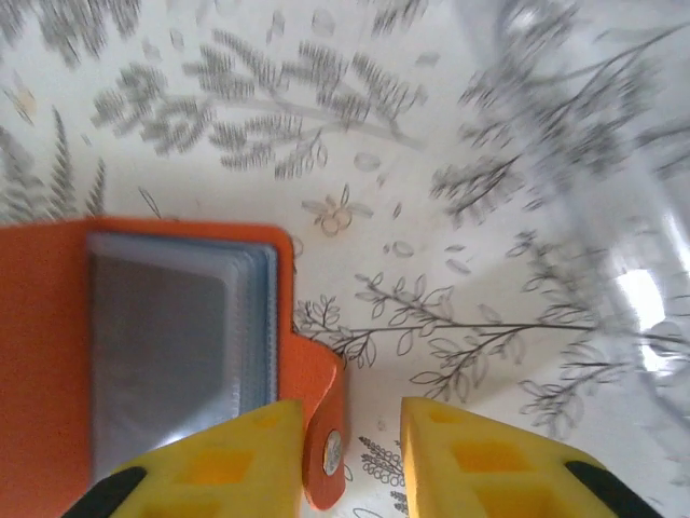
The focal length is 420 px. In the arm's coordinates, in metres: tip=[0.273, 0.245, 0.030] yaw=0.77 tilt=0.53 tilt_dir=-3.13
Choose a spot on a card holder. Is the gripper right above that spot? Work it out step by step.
Card holder: pixel (43, 357)
Spot straight below the gripper: (381, 387)
Gap right in the picture ≈ -0.096 m
Gap up in the picture ≈ 0.006 m
Picture right, in the arm's axes = (cos(yaw), sin(yaw)) = (cos(0.77), sin(0.77)) = (0.718, 0.696)
Picture up, in the arm's axes = (-sin(yaw), cos(yaw)) = (-0.696, 0.718)
Move = gap right × picture right + gap up × picture up = -0.096 × (0.718, 0.696) + 0.006 × (-0.696, 0.718) = (-0.073, -0.063) m
Goal = tip + move = (0.273, 0.245) + (-0.073, -0.063) = (0.200, 0.182) m
Distance to move = √((-0.073)² + (-0.063)²) = 0.096 m
Lined up (within 0.02 m)? 0.096 ≥ 0.02, so no
